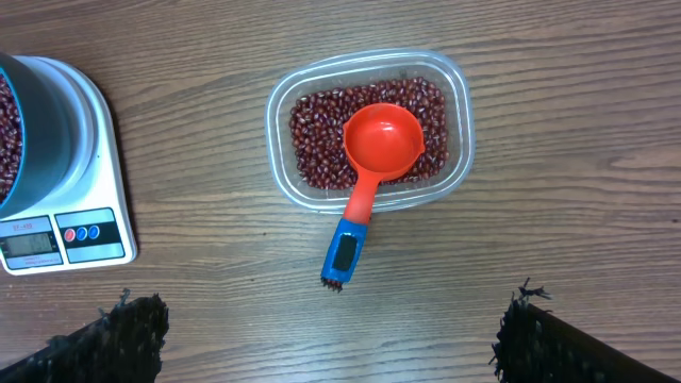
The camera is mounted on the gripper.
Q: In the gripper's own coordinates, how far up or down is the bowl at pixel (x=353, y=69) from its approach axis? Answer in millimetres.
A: 45 millimetres up
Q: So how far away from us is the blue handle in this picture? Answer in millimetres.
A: 256 millimetres
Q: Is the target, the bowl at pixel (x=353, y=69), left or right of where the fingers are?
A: right
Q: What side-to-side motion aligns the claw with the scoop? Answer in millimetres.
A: 38 millimetres to the right
